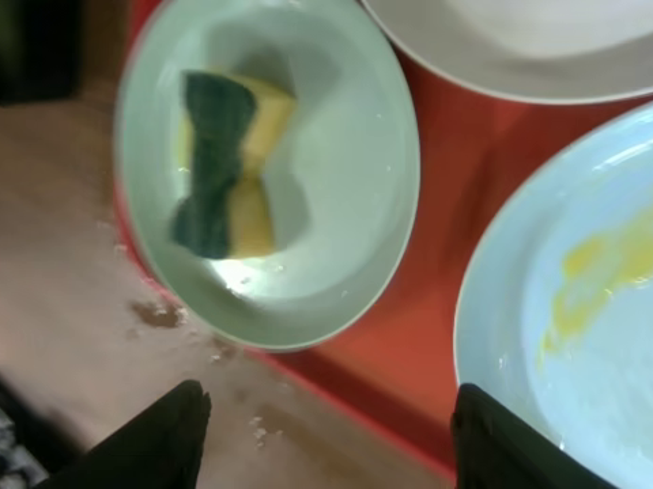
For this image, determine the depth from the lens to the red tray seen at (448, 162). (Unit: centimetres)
19.1
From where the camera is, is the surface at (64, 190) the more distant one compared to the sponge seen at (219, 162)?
Yes
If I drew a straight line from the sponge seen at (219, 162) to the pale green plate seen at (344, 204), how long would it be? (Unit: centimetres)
6.6
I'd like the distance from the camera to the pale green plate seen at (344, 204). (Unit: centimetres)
21.9
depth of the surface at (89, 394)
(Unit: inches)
15.0
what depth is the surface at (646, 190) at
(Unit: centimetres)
15.4
